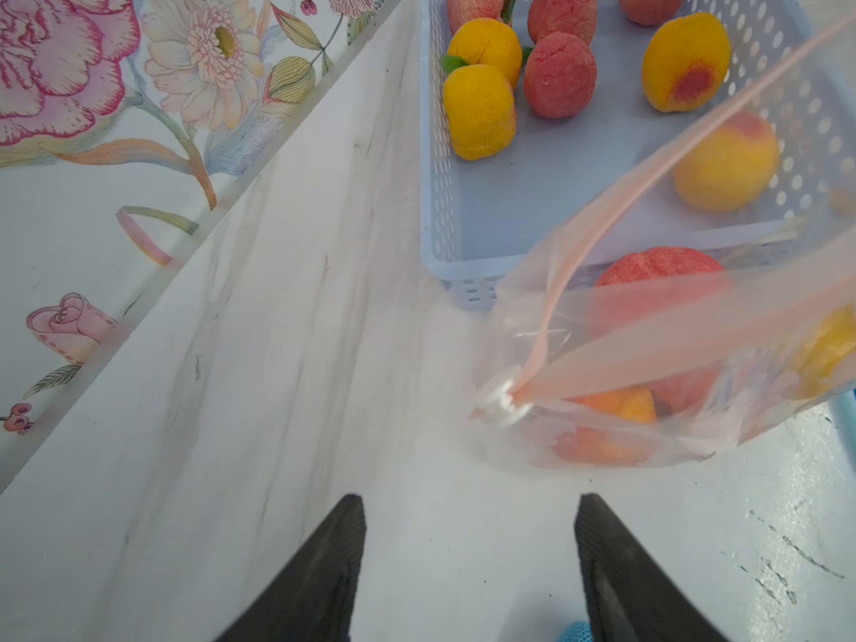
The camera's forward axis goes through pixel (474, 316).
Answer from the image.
> in camera coordinates (x right, y down, z forward), what is the position of the peach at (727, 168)? use inches.
(6.5, -3.4, 9.2)
